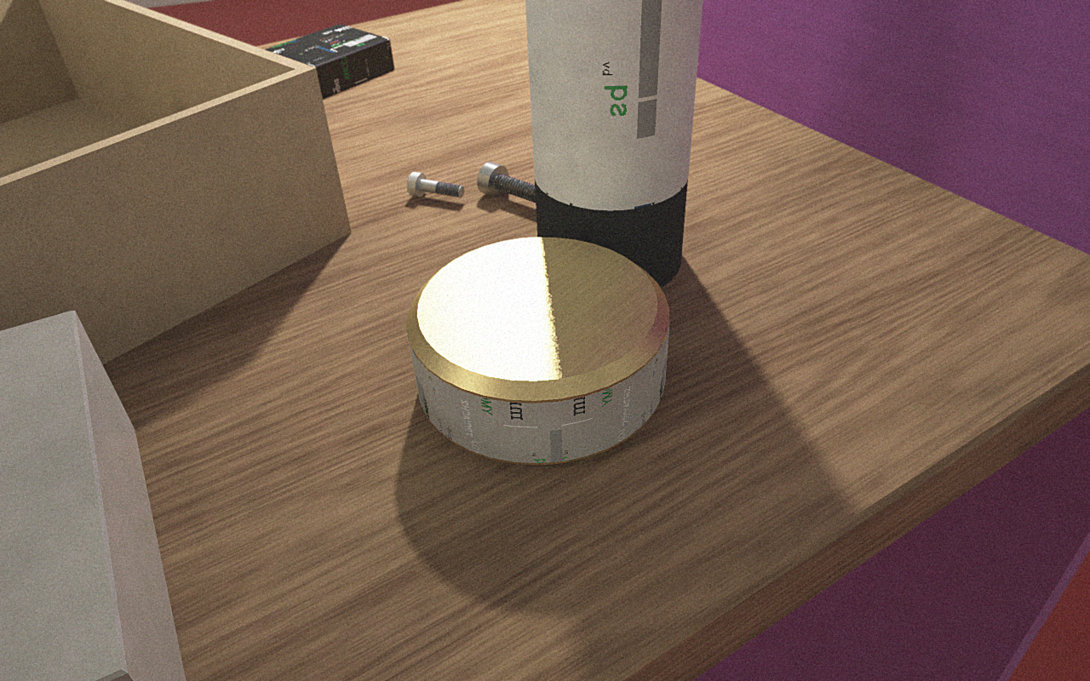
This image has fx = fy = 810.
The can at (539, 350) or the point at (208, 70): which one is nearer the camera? can at (539, 350)
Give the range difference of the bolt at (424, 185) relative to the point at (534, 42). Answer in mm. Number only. 109
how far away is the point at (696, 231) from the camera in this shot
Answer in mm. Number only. 356
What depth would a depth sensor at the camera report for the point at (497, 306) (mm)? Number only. 260
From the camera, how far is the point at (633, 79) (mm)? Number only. 264
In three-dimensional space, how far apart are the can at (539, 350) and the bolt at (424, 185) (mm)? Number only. 169
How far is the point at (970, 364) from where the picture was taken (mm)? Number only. 282
